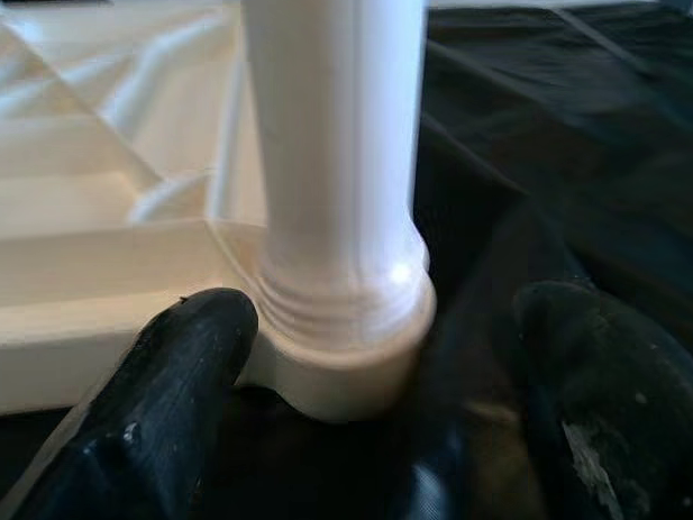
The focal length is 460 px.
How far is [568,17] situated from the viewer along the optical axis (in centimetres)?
46.9

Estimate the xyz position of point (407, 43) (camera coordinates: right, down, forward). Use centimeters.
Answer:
(1.0, -3.7, 7.5)

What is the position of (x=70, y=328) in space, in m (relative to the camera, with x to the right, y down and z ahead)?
(-0.064, 0.016, 0.104)

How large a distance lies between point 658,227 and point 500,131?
4.01 inches

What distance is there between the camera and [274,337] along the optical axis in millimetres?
104

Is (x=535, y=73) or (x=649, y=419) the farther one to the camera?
(x=535, y=73)

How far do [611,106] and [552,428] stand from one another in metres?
0.28

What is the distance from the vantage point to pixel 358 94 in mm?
74

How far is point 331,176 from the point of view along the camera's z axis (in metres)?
0.08

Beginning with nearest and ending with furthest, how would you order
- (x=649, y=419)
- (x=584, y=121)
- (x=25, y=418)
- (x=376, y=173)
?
(x=649, y=419)
(x=376, y=173)
(x=25, y=418)
(x=584, y=121)

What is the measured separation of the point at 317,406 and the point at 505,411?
0.144ft

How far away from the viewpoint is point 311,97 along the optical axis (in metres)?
0.07

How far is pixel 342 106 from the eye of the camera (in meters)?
0.07

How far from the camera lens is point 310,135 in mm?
78

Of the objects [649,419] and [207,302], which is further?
[207,302]

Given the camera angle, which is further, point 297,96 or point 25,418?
point 25,418

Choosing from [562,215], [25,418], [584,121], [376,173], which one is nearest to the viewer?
[376,173]

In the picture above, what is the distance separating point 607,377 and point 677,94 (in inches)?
13.43

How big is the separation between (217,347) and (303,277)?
2.5 centimetres

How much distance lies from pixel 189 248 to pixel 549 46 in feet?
1.32

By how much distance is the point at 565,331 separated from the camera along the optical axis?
0.260 feet

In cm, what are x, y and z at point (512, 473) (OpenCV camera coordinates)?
(3.4, 4.4, 9.3)

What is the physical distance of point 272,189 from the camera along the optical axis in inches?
3.53
